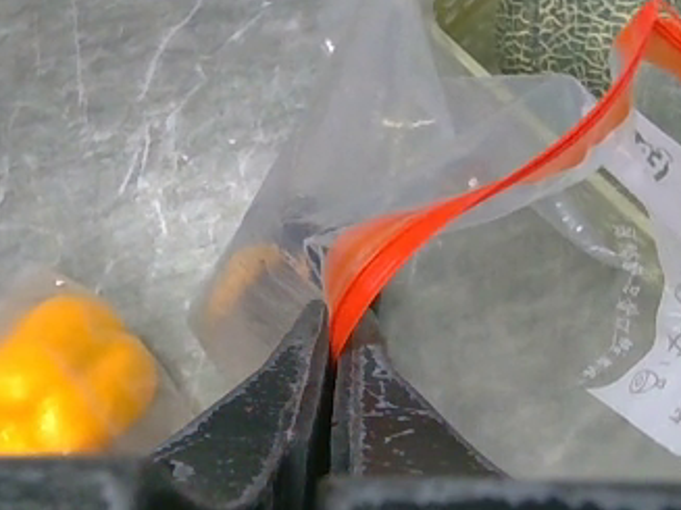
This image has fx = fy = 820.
Camera-to-spot at [238, 448] range? Use centimeters.
8.5
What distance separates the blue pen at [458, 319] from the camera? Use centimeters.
no blue pen in view
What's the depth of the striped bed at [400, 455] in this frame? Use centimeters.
no striped bed in this image
Can you see the orange bumpy fruit? True or false?
true
